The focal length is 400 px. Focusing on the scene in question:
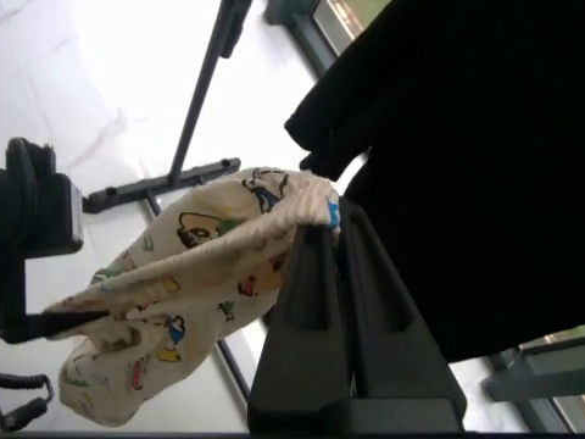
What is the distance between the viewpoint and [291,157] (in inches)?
50.75

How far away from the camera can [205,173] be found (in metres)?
1.100

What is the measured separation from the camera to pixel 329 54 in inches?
58.82

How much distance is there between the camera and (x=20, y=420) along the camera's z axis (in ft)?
1.861

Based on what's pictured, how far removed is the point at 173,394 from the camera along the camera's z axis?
2.774ft

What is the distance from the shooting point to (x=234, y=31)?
664 mm

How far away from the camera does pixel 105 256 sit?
0.913m

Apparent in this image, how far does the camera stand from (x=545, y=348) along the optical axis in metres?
1.157
